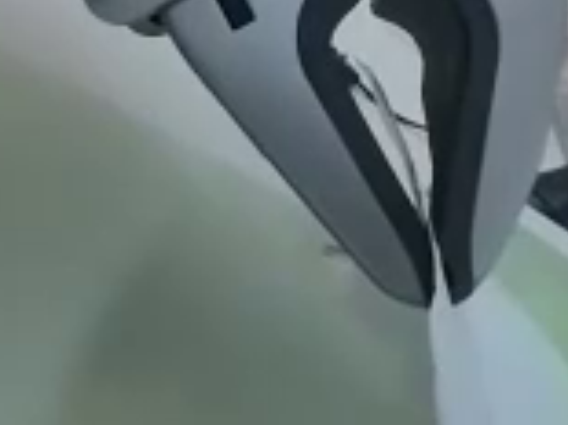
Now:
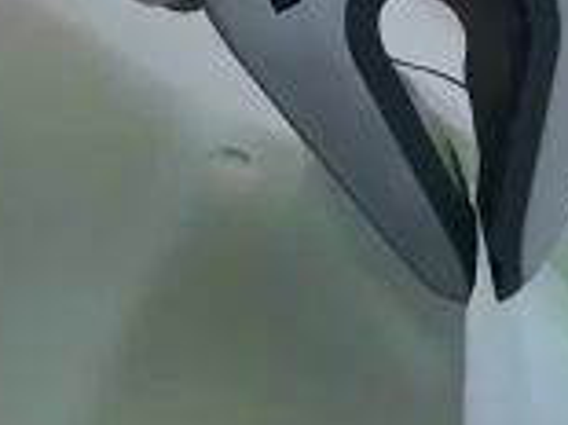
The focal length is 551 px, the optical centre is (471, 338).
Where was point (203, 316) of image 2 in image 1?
[331, 406]
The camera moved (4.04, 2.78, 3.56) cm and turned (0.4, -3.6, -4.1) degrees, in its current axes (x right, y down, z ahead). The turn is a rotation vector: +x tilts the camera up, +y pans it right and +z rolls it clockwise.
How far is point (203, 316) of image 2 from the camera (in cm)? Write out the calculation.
Same point in image 1: (331, 406)
Lens distortion: too large to triangulate
Depth ≈ 15.2 cm
